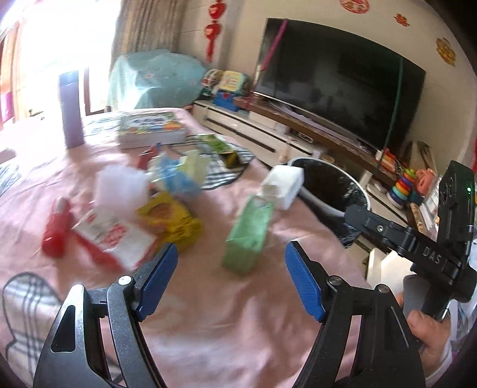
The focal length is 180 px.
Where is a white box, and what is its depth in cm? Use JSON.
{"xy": [283, 185], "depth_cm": 26.6}
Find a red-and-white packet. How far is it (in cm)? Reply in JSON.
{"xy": [116, 238], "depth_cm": 15.4}
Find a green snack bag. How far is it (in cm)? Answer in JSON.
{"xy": [220, 149], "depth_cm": 35.9}
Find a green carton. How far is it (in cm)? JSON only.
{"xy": [247, 235], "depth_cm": 17.4}
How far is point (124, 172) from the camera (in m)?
0.197
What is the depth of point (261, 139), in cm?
124.2
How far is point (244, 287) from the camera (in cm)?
17.4
